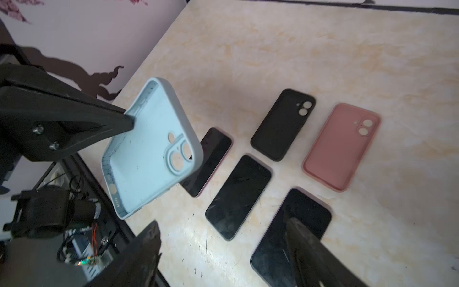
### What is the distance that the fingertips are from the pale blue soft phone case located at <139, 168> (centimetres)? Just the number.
10.5

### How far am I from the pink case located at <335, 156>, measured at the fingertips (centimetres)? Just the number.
28.2

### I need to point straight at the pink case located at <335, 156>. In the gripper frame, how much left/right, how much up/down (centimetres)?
right by 20.5, down by 7.2

